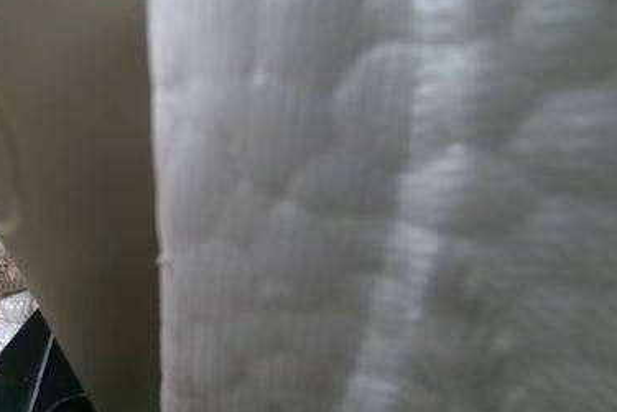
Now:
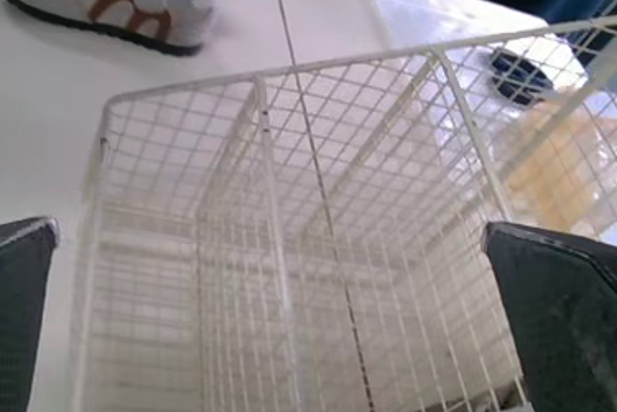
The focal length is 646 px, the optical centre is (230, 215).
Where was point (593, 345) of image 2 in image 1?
on the gripper
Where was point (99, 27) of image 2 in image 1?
out of view
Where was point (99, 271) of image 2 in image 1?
out of view
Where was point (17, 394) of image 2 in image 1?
on the gripper
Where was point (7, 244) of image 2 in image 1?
on the gripper
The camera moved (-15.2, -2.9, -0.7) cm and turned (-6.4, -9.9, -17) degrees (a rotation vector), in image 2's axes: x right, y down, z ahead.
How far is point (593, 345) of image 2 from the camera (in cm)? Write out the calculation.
In image 1: it moves with the camera, so can't triangulate
Depth by eye: about 7.3 cm
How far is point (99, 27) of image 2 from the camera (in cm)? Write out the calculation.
In image 1: out of view, so can't triangulate
Depth by eye: about 45.8 cm
